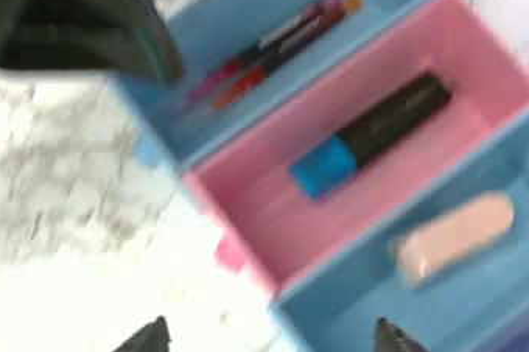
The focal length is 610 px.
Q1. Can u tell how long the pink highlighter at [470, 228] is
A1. Approx. 6.6 cm.

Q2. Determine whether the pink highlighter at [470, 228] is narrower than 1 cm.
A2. No.

